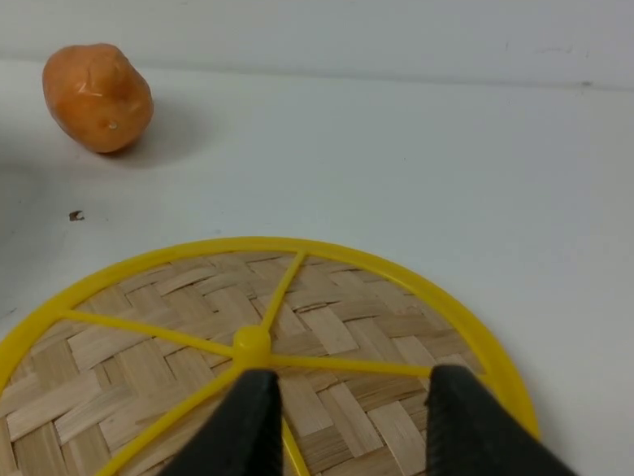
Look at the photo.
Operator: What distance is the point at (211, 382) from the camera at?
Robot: Maybe 282 millimetres.
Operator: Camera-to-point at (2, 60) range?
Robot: Close to 598 millimetres.
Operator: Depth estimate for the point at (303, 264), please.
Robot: 366 millimetres from the camera.
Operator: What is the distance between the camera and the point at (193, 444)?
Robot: Its depth is about 90 millimetres.
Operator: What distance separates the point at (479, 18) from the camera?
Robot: It's roughly 549 millimetres from the lens.
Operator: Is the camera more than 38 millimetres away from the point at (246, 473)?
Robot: Yes
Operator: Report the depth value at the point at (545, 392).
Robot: 321 millimetres from the camera.
